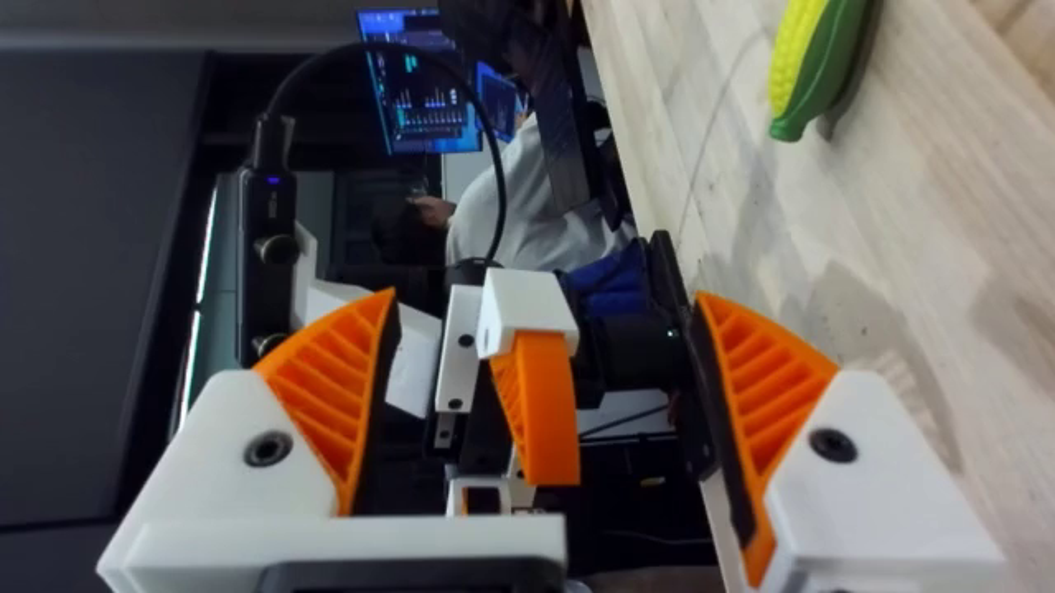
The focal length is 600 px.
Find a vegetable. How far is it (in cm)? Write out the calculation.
Location: (816, 58)
Edges: (772, 56), (849, 77)
Size in the image = √((849 - 772)² + (77 - 56)²) = 80 px
Actual size ≈ 3.4 cm
Distance = focal length · actual size / size in the image = 600 · 3.4 / 80 = 25.5 cm
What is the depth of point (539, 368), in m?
0.238
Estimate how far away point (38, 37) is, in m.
2.289
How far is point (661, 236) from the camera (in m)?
0.509
